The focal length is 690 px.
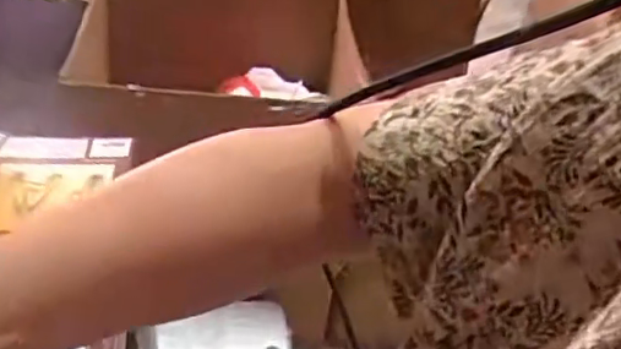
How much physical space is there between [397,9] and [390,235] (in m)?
1.12

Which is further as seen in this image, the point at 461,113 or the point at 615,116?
the point at 461,113

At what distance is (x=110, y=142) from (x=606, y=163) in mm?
409

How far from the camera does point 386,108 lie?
337 mm

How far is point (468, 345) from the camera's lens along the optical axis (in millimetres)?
309

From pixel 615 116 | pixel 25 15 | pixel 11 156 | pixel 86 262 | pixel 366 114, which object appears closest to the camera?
pixel 615 116

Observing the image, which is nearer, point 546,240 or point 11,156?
point 546,240

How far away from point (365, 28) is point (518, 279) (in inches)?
46.92

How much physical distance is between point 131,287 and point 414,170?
138 millimetres

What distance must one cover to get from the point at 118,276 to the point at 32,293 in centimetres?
3.8

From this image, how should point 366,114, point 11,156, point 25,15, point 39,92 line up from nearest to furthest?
point 366,114
point 11,156
point 25,15
point 39,92

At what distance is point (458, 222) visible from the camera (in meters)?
0.30

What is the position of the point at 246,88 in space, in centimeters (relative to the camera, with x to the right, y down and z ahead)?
(-11.9, -16.0, 126.8)

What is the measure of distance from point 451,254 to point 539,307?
3.8 centimetres

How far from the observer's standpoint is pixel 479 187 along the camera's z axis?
0.951 feet

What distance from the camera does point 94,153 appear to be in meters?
0.55

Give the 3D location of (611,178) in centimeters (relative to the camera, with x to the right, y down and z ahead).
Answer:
(10.4, 0.1, 25.7)

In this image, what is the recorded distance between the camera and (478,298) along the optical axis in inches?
11.67

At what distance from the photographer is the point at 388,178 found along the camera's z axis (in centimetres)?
32.0

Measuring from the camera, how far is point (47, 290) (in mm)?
287

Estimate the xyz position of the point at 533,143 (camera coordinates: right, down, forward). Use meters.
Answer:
(0.084, -0.012, 0.275)

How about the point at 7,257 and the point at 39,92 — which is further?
the point at 39,92

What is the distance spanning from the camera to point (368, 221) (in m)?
0.34
